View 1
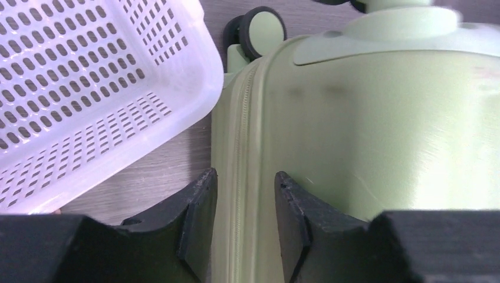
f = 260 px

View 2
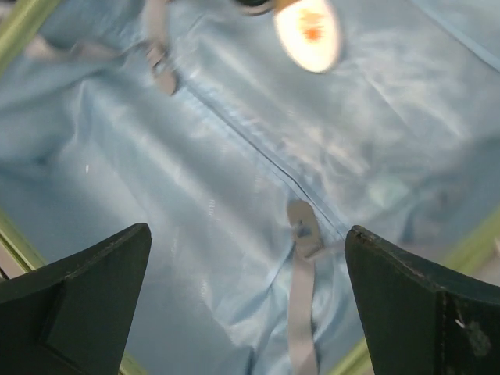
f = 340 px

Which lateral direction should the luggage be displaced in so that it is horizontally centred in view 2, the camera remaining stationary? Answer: Right.
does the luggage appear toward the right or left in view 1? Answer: Right.
